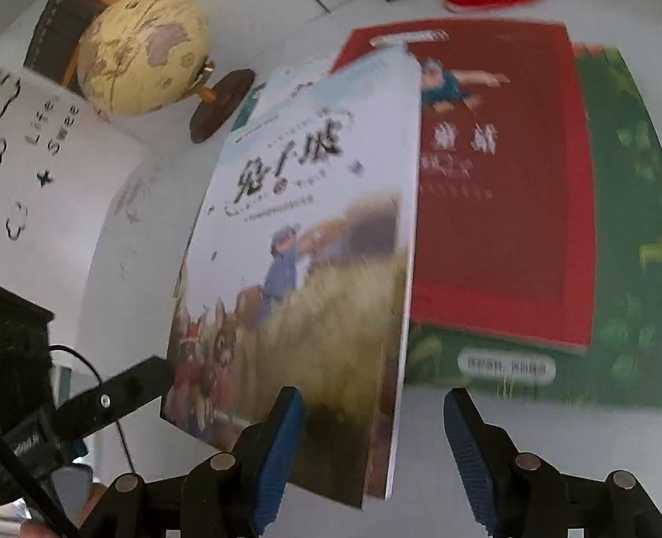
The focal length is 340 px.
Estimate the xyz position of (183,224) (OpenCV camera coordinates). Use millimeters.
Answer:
(-177, -56, 381)

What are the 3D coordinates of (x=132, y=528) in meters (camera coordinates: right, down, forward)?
(-0.045, 0.052, 0.047)

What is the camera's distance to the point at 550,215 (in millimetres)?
114

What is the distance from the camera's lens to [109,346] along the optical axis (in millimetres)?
454

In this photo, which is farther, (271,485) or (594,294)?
(594,294)

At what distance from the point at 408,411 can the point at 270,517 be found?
0.097 metres

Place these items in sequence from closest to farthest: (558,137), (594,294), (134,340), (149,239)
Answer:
(594,294) → (558,137) → (134,340) → (149,239)

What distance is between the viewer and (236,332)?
6.44 inches

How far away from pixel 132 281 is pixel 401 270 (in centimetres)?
45.9

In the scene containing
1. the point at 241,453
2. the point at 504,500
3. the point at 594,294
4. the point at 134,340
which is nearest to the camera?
the point at 504,500

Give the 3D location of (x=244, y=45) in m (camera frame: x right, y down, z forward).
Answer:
(-0.150, -0.367, 0.456)

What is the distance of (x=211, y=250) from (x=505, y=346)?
0.561 feet

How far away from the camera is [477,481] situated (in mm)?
68

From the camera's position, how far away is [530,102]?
13.5cm

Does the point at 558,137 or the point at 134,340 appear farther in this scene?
the point at 134,340

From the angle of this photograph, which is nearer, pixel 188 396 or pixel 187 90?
pixel 188 396

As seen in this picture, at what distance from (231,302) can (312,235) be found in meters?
0.058

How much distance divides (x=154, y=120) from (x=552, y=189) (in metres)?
0.726

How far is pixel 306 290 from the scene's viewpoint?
14.4 cm

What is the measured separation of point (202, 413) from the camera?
6.34 inches

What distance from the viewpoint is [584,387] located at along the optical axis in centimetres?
9.2

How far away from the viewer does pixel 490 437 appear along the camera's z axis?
76 mm

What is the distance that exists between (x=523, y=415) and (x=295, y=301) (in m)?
0.110
